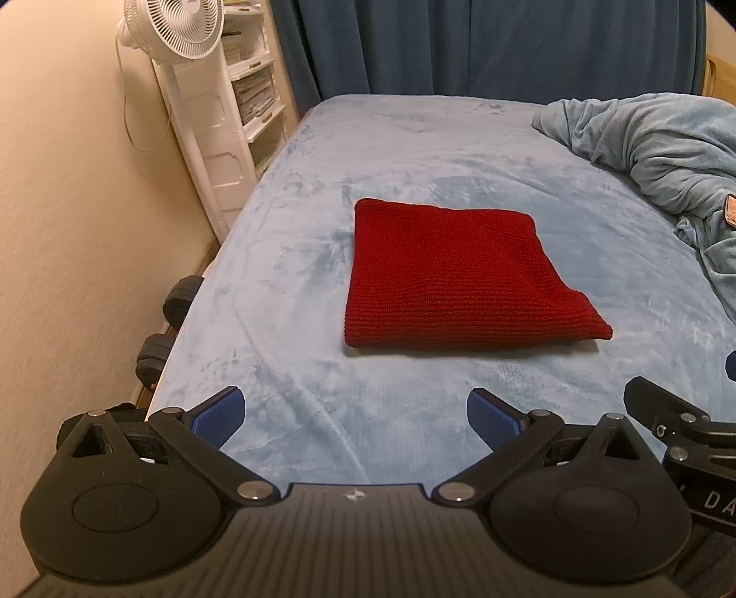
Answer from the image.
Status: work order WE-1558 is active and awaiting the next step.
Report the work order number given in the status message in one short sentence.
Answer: The work order number is WE-1558.
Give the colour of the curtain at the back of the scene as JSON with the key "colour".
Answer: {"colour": "dark blue"}
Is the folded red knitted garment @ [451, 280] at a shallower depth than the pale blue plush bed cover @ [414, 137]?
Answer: Yes.
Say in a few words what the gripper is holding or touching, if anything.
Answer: Nothing, it's empty
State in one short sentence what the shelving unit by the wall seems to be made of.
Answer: The shelving unit seems to be made of plastic.
